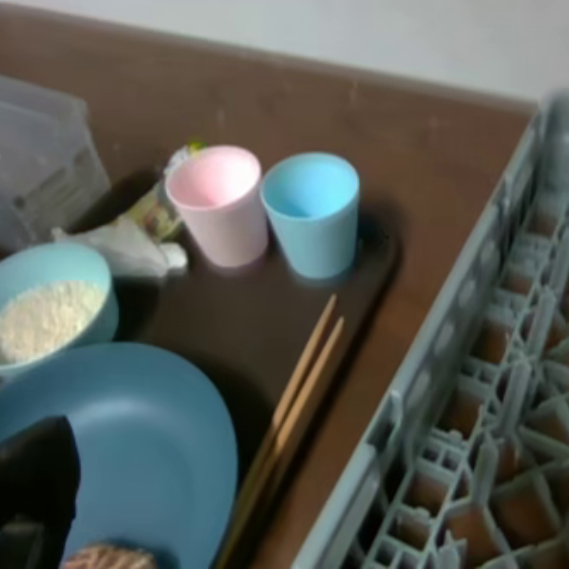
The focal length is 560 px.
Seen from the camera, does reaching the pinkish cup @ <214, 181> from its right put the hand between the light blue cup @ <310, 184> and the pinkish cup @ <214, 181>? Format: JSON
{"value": "yes"}
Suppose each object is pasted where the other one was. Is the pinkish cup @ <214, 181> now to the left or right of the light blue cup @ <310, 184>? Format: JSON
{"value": "right"}
